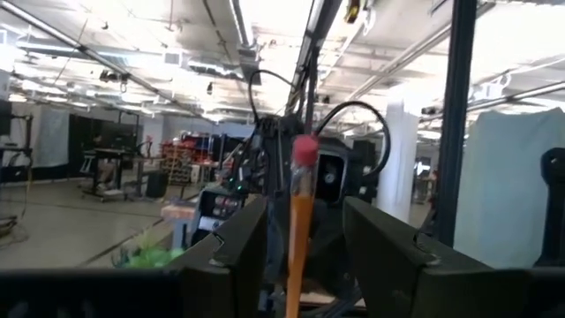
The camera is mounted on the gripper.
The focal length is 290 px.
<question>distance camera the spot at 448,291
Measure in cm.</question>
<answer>5 centimeters</answer>
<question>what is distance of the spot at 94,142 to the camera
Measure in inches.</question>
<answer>214 inches</answer>
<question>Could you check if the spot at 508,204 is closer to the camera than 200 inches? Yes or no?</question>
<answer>Yes</answer>
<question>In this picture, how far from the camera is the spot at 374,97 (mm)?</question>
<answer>4852 millimeters</answer>
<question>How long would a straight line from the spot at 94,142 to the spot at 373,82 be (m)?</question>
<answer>5.24 meters</answer>
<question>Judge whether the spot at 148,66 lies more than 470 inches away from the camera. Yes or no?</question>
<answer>No</answer>
